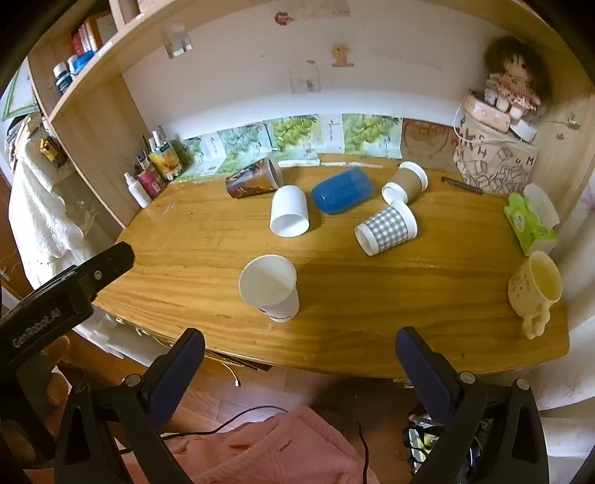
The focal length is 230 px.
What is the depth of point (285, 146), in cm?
59.4
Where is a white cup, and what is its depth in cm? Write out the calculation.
Position in the image: (267, 281)
Edge pixels: (239, 291), (296, 286)
Span in the image = √((296 − 239)² + (291 − 286)²) = 57 px
True span ≈ 7.0 cm
Depth = focal length × true span ÷ span in the image = 230 × 7.0 ÷ 57 = 28.2 cm
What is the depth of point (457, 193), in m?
0.418
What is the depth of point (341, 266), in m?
0.364
